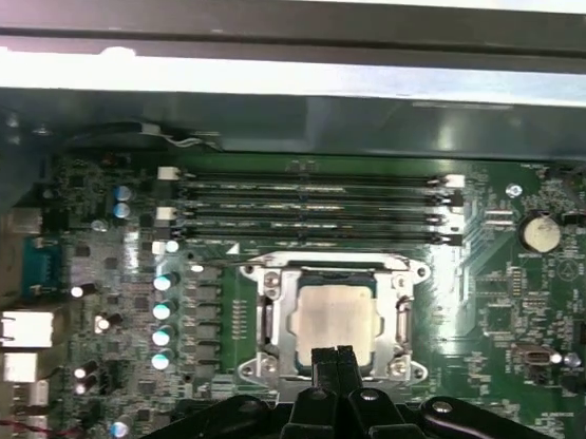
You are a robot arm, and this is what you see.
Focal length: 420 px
- For someone facing the lens head-on, which arm, left or right, would have to reach across their body to touch the coin battery near (543, 231)?
= right
- To bring the cpu toward the coin battery near (543, 231), should the gripper drag it rightward in the image?
= yes
- With columns numbered from the right edge, is the column shift that would bring the green board near (502, 294) to the centre positive or negative?
= positive
